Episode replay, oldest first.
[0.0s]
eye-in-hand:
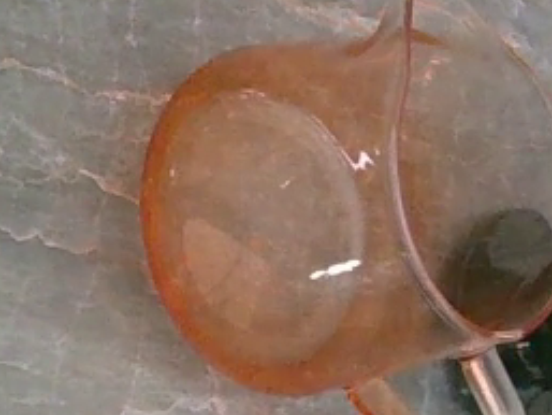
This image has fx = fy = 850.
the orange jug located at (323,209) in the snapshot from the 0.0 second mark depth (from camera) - 237 mm
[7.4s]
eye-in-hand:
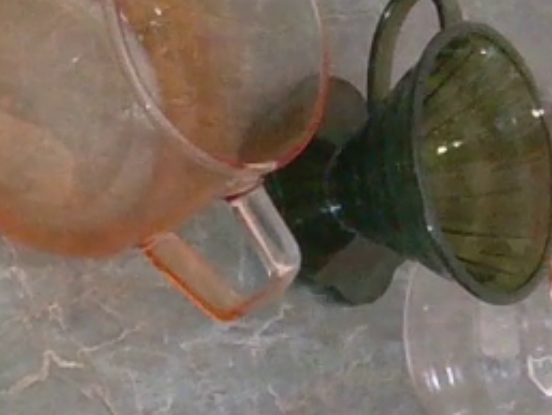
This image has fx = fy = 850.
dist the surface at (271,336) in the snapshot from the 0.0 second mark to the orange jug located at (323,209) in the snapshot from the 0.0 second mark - 40 mm
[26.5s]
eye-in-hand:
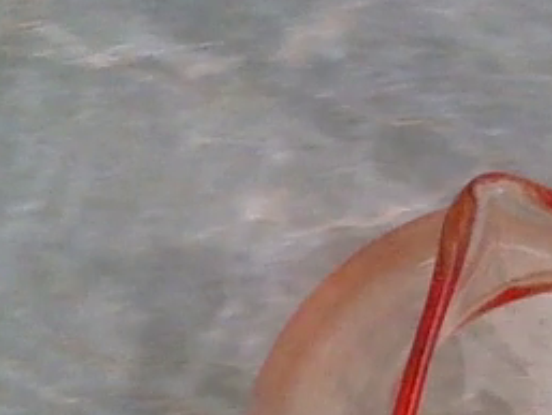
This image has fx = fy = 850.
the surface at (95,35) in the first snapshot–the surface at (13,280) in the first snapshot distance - 71 mm
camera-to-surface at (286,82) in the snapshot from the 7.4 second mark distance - 254 mm
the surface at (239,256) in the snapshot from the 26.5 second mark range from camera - 199 mm
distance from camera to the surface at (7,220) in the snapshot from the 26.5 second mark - 195 mm
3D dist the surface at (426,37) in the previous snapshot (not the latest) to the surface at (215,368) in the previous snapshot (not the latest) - 222 mm
